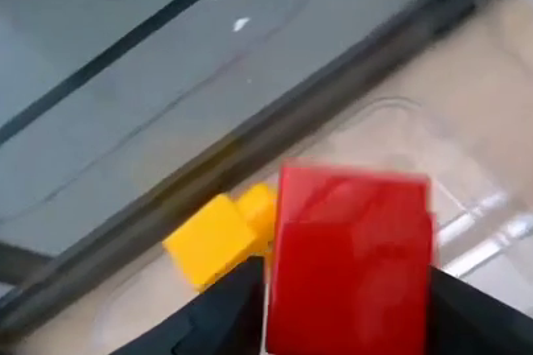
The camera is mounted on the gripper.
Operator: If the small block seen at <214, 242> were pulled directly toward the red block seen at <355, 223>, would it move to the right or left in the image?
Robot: right
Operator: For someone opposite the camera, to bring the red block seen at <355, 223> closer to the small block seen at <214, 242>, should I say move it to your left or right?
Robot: right
